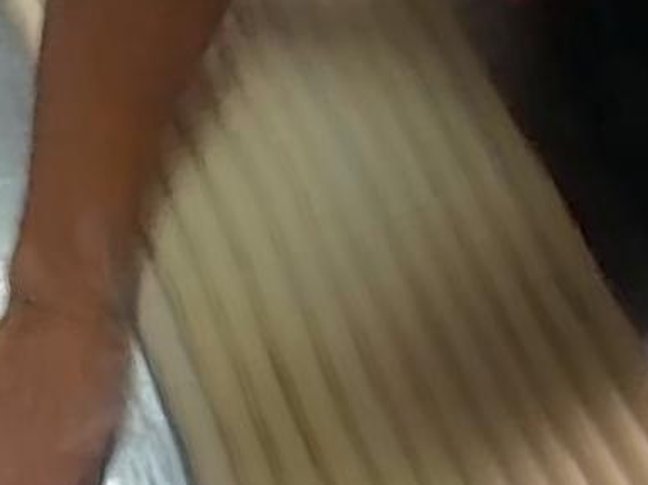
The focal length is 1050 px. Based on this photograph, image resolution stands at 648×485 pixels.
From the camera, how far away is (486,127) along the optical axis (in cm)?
70.9

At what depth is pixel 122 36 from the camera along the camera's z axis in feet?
1.441

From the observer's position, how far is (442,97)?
27.51 inches

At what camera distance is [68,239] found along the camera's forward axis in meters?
0.495

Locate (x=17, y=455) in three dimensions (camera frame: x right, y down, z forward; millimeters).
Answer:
(-146, 102, 497)

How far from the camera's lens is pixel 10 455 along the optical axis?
0.496 metres

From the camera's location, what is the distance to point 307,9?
0.662m

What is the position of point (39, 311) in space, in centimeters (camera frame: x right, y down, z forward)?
(-13.8, 3.4, 50.2)

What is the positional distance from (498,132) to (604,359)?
153 millimetres

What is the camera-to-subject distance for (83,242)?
0.499 meters

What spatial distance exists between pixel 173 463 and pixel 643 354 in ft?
0.975

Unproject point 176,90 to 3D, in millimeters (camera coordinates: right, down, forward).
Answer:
(-68, -70, 480)

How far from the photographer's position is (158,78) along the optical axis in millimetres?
465

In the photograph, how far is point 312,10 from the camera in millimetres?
664
